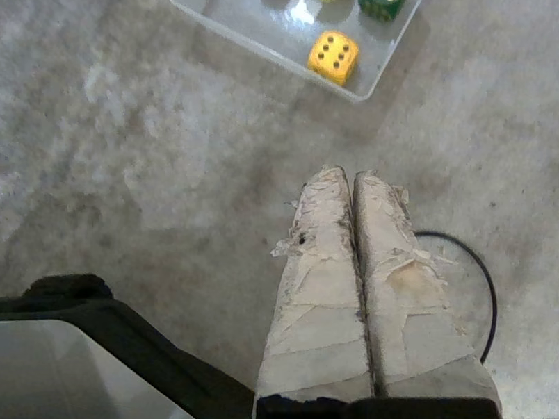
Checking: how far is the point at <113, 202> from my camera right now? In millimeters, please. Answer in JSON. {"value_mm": 620}
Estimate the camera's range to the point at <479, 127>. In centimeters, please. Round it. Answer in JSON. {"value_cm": 56}
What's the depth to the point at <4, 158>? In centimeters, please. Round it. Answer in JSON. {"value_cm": 64}
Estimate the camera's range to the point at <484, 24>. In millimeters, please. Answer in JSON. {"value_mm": 557}
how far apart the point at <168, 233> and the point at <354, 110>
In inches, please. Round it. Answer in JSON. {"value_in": 12}
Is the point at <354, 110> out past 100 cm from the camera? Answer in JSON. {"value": false}
